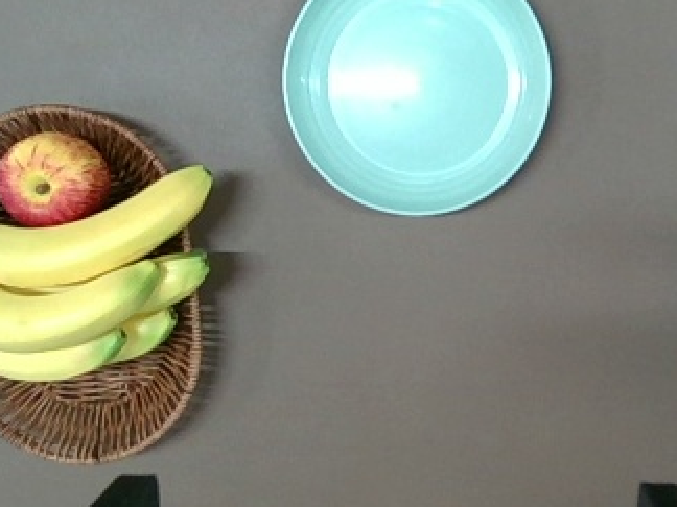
Measure the surface at column 621, row 180 to the surface at column 402, row 1, straight line.

roughly 8.5 inches

Range to the surface at column 627, row 428?

roughly 24.6 inches

What's the as-the-crow-flies distance from the surface at column 627, row 428 to the surface at column 446, row 314?

roughly 6.8 inches

Need depth of the surface at column 402, row 1 from the camera.

roughly 23.7 inches

What is the true 3D distance from the surface at column 592, row 464 to the surface at column 467, row 186?

roughly 9.7 inches

